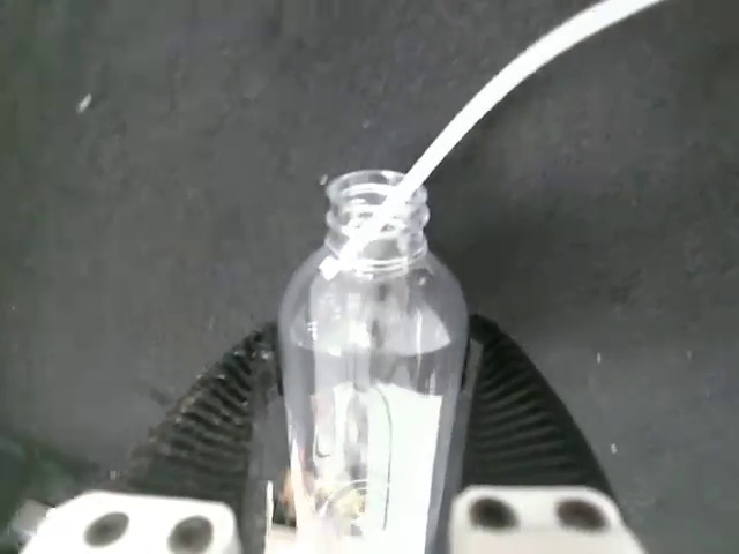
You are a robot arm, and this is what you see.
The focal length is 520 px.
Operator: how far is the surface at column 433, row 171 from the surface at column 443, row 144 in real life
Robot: The surface at column 433, row 171 lies at a distance from the surface at column 443, row 144 of about 0.7 centimeters.
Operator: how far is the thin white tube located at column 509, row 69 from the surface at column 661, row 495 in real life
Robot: The thin white tube located at column 509, row 69 lies at a distance from the surface at column 661, row 495 of about 15.6 centimeters.
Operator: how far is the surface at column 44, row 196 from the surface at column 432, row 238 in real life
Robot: The surface at column 44, row 196 lies at a distance from the surface at column 432, row 238 of about 10.0 centimeters.
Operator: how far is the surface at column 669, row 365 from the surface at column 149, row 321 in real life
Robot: The surface at column 669, row 365 lies at a distance from the surface at column 149, row 321 of about 15.0 centimeters.
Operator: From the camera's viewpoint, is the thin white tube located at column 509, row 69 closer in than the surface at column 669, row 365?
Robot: Yes
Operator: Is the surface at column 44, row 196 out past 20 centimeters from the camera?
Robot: No
